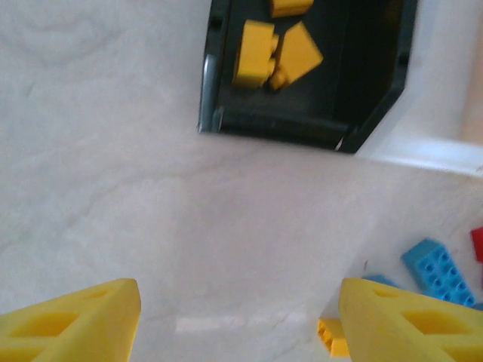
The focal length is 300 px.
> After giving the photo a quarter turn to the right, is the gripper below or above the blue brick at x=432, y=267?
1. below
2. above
2
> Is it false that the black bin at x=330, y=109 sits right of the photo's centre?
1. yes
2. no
2
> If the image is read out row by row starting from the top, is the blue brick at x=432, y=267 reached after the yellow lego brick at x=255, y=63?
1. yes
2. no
1
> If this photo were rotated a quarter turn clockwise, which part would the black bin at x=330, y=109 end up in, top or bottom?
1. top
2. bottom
2
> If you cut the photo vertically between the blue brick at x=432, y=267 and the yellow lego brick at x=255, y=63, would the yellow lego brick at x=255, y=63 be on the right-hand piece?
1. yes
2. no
2
